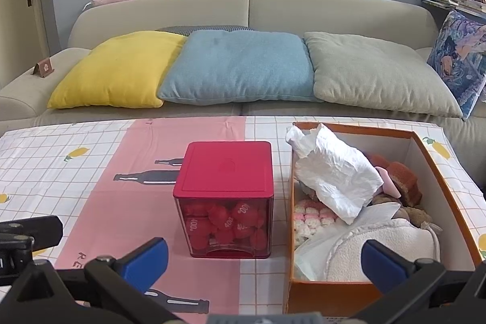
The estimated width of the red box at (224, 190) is 5 in.
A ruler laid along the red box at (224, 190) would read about 7 in.
